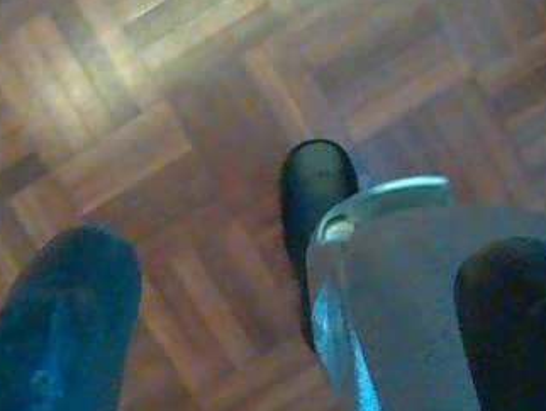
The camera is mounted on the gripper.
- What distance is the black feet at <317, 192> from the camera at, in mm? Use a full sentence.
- Relative to the camera, the black feet at <317, 192> sits at a depth of 594 mm.
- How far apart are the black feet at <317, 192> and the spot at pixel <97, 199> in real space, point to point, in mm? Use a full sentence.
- Going straight from the black feet at <317, 192> to the spot at pixel <97, 199> covers 206 mm.
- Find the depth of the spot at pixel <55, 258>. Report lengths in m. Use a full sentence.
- Looking through the camera, the spot at pixel <55, 258> is about 0.085 m away.
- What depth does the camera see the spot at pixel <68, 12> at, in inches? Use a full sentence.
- In camera coordinates, the spot at pixel <68, 12> has a depth of 24.5 in.
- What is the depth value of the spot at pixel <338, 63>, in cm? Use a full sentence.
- The spot at pixel <338, 63> has a depth from the camera of 62.8 cm.
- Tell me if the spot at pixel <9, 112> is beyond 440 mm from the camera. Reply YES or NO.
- YES.
